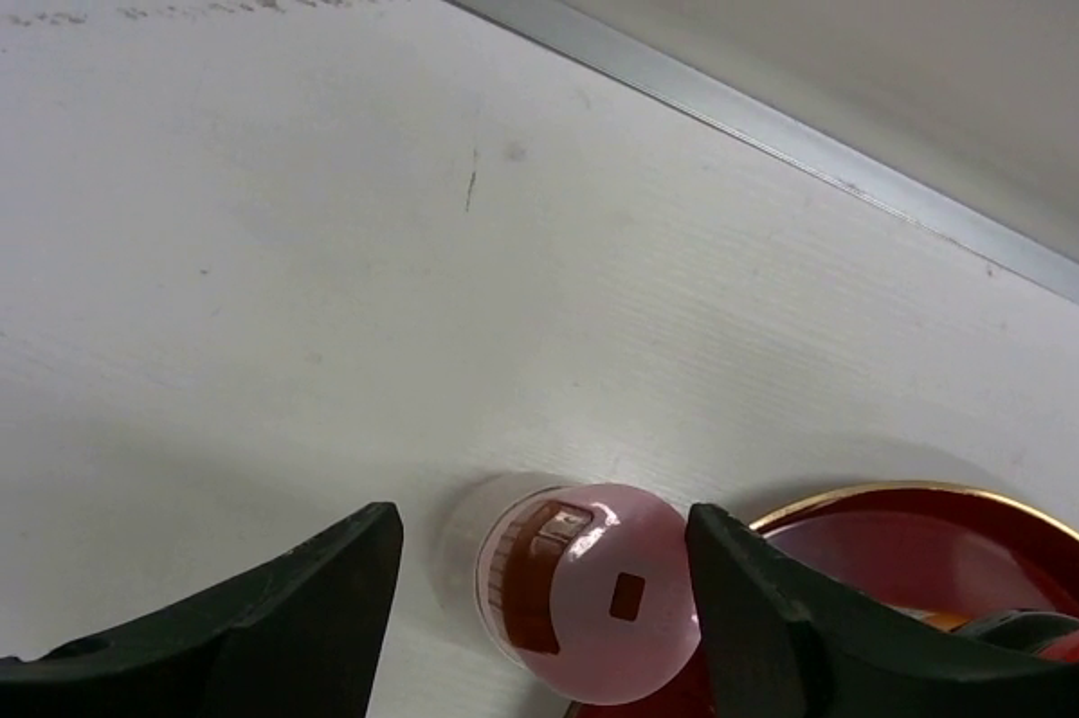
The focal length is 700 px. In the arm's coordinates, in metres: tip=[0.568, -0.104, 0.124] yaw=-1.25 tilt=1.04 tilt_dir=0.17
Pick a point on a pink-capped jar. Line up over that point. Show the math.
Pink-capped jar: pixel (579, 567)
Where the gripper would land: (540, 520)
Offset right in the picture ~ 0.006 m
Offset up in the picture ~ -0.010 m
Picture right, in the arm's axes = (cos(yaw), sin(yaw)) = (cos(-1.25), sin(-1.25)) = (0.315, -0.949)
Picture up, in the arm's axes = (-sin(yaw), cos(yaw)) = (0.949, 0.315)
Move = offset right * picture right + offset up * picture up = 0.006 * (0.315, -0.949) + (-0.010) * (0.949, 0.315) = (-0.008, -0.009) m
Goal = tip + move = (0.568, -0.104) + (-0.008, -0.009) = (0.560, -0.113) m
Distance to move = sqrt((-0.008)**2 + (-0.009)**2) = 0.012 m
Lined up to begin with (within 0.02 m)? 0.012 < 0.02, so yes
